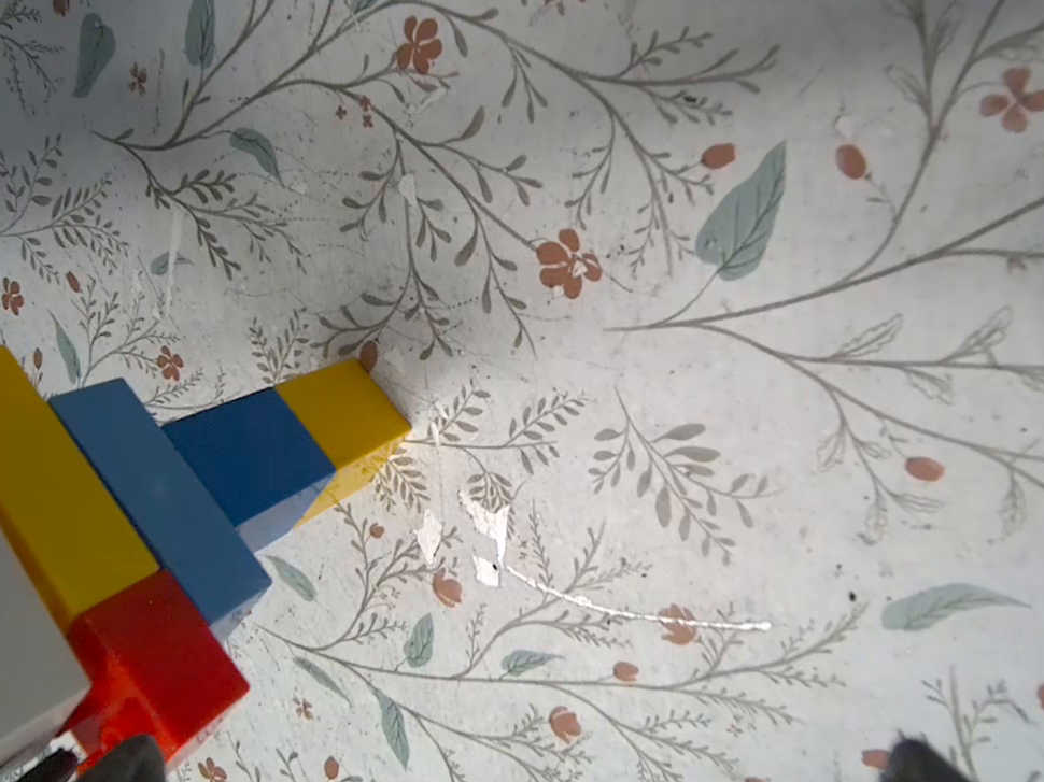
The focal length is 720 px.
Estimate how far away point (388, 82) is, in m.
0.223
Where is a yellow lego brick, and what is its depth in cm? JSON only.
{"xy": [75, 542], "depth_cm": 15.2}
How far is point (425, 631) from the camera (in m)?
0.262
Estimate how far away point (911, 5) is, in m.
0.160
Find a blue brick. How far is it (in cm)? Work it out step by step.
Pixel: (175, 515)
Edge pixels: (81, 388), (242, 606)
Size in pixels = √((242 − 81)² + (606 − 388)²) = 271 px
Real size ≈ 6.1 cm
Distance = focal length × real size / size in pixels = 720 × 6.1 / 271 = 16.2 cm
